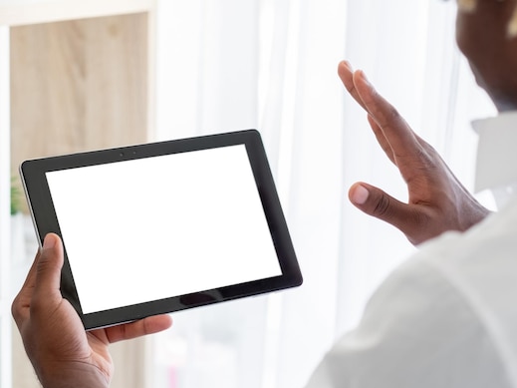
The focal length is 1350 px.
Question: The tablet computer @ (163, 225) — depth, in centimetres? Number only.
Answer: 133.5

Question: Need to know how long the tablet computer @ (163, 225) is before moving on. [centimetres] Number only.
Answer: 24.8

